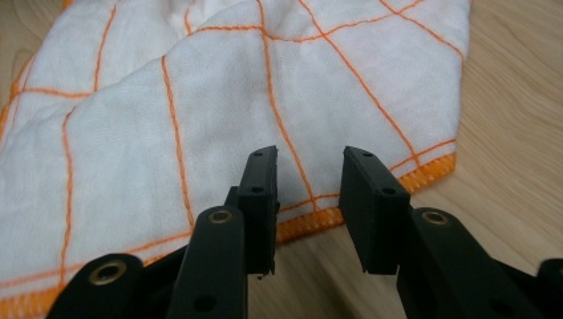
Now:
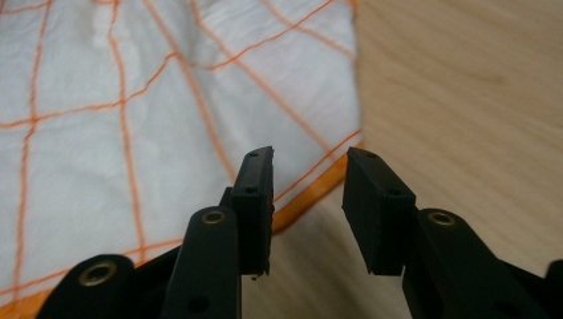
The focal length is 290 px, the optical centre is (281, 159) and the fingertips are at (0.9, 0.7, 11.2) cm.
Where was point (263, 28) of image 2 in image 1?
[362, 9]
